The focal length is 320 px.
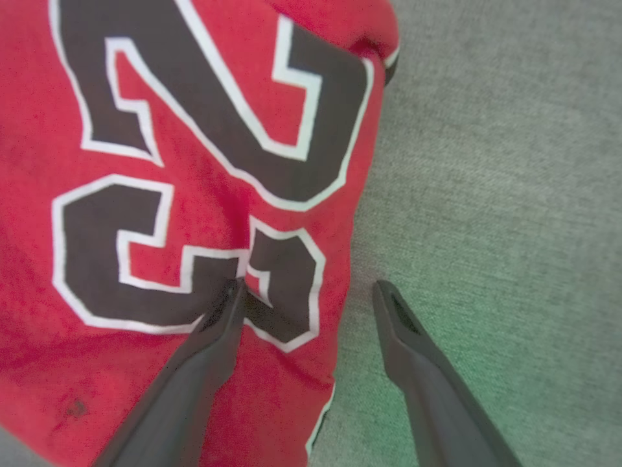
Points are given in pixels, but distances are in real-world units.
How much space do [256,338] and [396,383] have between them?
4.4cm

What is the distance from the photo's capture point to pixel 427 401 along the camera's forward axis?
0.070 m

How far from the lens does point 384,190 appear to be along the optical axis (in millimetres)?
104

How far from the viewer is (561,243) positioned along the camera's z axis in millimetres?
96

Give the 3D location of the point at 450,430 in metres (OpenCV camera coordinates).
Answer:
(0.029, 0.040, 0.062)

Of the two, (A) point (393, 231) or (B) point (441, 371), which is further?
(A) point (393, 231)

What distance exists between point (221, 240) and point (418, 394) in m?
0.067

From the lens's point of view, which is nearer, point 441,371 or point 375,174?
point 441,371

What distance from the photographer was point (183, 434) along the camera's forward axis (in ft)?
0.193

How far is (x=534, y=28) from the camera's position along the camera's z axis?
3.88 inches

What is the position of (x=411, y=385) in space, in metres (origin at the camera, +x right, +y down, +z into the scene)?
(0.025, 0.038, 0.077)

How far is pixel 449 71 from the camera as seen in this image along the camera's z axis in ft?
0.334

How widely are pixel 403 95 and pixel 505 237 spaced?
5.4cm

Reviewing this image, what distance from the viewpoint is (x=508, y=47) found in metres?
0.099

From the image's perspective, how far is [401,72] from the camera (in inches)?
4.10

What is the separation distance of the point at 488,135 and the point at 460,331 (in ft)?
0.201

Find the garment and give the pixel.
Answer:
(21, 260)
